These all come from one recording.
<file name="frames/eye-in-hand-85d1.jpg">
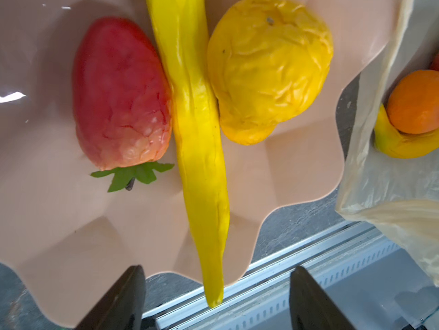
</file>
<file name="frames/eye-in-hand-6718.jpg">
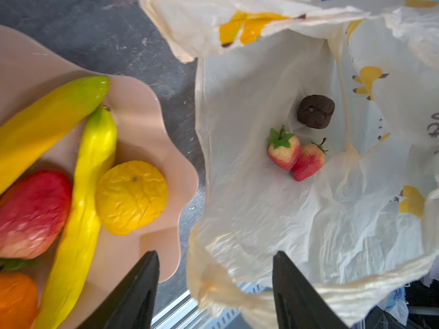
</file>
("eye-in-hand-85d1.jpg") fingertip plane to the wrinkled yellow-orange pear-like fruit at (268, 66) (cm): 4
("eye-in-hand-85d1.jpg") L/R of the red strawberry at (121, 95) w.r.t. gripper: left
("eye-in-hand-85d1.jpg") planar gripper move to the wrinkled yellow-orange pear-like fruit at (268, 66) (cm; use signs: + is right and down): 3, -7
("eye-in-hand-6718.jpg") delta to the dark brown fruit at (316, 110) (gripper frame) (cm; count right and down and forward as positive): 19, -1, 27
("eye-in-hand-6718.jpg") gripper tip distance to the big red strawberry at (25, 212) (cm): 17
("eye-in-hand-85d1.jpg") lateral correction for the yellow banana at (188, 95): left
